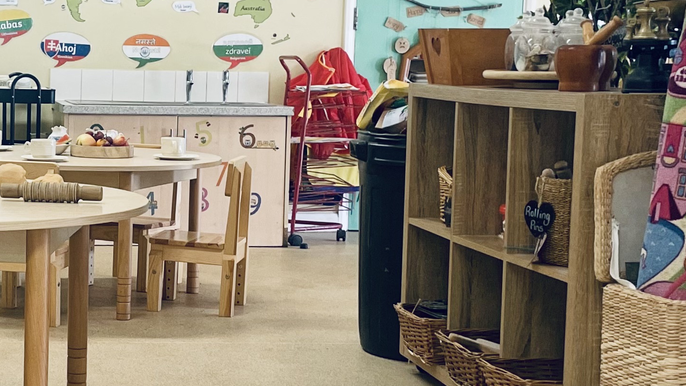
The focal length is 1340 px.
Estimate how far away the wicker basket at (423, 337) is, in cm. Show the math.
Opposite edges: (397, 304), (441, 364)
True size: about 22.5 cm
Size in the image = sqrt((441 - 397)^2 + (364 - 304)^2) = 74 px
Distance = focal length * true size / size in the image = 1340 * 22.5 / 74 = 407.4 cm
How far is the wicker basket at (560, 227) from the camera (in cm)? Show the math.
Opposite edges: (552, 171), (548, 263)
True size: about 23.0 cm
Size in the image = sqrt((552 - 548)^2 + (263 - 171)^2) = 92 px
Distance = focal length * true size / size in the image = 1340 * 23.0 / 92 = 335.0 cm
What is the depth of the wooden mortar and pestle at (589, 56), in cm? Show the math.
Opposite edges: (605, 23), (605, 90)
True size: about 16.1 cm
Size in the image = 90 - 23 = 67 px
Distance = focal length * true size / size in the image = 1340 * 16.1 / 67 = 322.0 cm
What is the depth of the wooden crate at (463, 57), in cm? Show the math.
Opposite edges: (422, 56), (505, 56)
True size: about 24.4 cm
Size in the image = 505 - 422 = 83 px
Distance = focal length * true size / size in the image = 1340 * 24.4 / 83 = 393.9 cm
